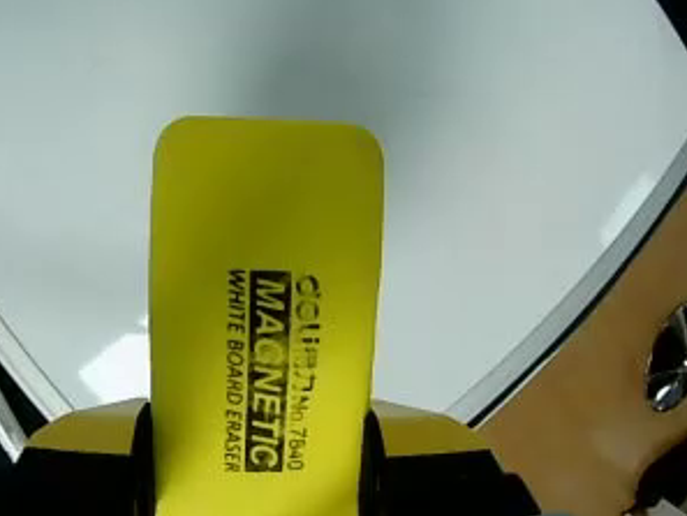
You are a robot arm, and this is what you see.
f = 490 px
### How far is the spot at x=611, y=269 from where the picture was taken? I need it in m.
0.284 m

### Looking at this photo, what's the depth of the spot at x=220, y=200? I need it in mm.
89 mm

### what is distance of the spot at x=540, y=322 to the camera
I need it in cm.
27.4 cm

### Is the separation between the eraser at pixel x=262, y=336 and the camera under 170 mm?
yes

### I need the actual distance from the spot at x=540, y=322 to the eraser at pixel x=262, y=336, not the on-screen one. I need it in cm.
22.9 cm

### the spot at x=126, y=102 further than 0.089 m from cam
yes

